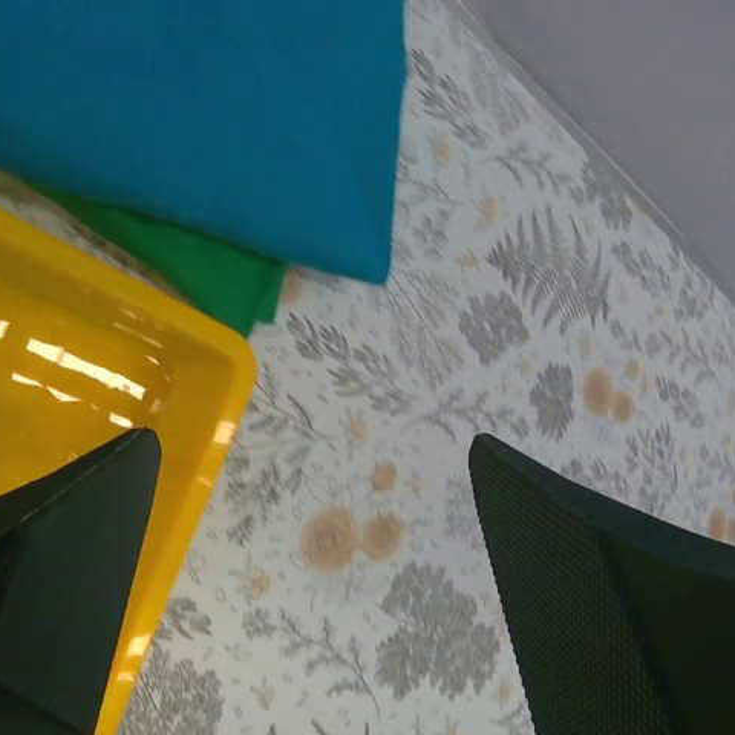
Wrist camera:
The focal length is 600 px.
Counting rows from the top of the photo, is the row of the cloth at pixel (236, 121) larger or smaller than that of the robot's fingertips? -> smaller
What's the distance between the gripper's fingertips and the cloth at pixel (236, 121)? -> around 0.191 m
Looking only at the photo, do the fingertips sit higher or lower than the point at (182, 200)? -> lower
